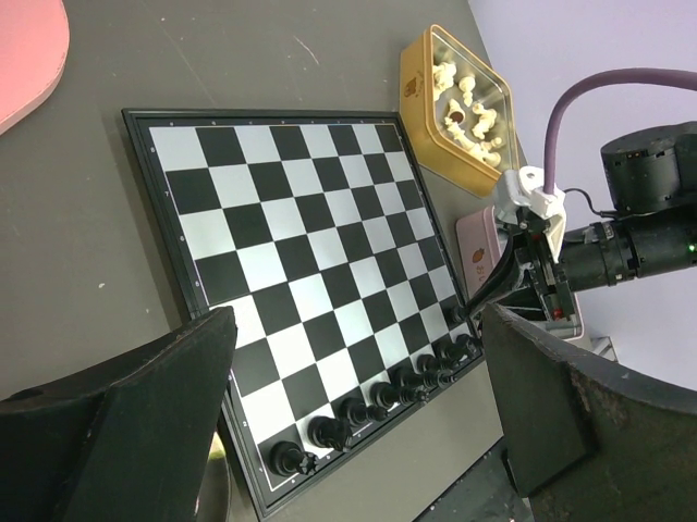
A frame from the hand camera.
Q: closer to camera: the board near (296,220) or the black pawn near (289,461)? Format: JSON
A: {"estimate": "black pawn"}
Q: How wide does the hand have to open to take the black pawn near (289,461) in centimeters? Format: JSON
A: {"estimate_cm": 2.1}
